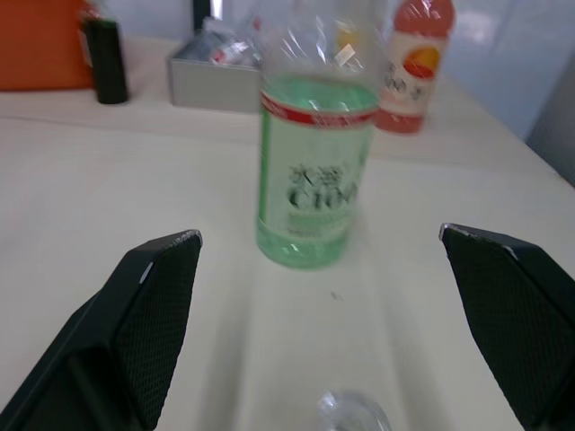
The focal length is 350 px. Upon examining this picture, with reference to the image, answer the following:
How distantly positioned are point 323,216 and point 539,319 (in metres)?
0.139

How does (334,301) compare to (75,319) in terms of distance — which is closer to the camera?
(75,319)

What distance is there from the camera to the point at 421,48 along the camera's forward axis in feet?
1.186

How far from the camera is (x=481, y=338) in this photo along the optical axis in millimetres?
84

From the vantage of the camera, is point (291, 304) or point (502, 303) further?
point (291, 304)

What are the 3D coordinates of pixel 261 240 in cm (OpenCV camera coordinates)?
(-1.6, 1.8, 22.1)

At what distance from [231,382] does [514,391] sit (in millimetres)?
115

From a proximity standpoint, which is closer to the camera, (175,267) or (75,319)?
(75,319)

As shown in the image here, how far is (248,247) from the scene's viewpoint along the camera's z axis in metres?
0.228

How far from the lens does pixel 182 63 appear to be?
387mm

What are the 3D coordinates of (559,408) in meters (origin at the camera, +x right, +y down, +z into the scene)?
(0.048, 0.035, 0.062)

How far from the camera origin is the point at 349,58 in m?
0.155

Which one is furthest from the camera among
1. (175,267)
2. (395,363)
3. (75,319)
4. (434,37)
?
(434,37)

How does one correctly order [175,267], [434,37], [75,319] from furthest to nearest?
[434,37]
[175,267]
[75,319]

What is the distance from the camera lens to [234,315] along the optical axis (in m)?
0.184

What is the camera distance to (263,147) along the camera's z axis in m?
0.187

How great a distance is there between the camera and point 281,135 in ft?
0.575

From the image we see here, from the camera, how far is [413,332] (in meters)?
0.184

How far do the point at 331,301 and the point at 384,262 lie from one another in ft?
0.163

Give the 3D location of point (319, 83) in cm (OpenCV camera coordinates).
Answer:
(1.5, -5.9, 16.4)

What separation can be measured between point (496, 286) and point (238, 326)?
130mm

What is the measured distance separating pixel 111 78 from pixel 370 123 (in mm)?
330

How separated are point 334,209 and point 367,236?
0.197 ft
